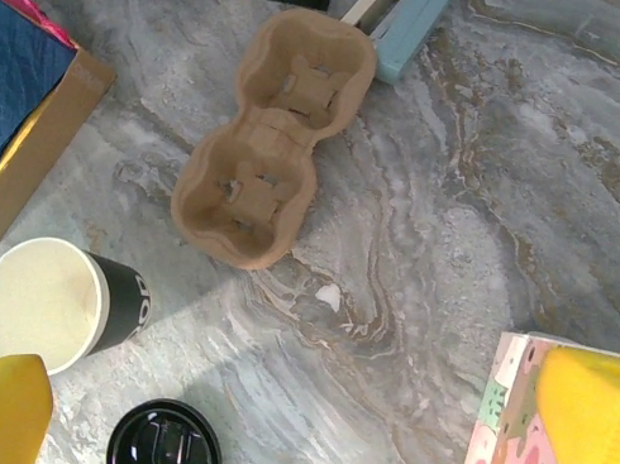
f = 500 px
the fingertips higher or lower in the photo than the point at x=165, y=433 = higher
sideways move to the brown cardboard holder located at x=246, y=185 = 0.036 m left
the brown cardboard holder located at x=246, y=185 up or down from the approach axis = down
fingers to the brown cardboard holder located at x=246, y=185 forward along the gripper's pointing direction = 0.316 m
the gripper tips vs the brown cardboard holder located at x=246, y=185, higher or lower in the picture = lower
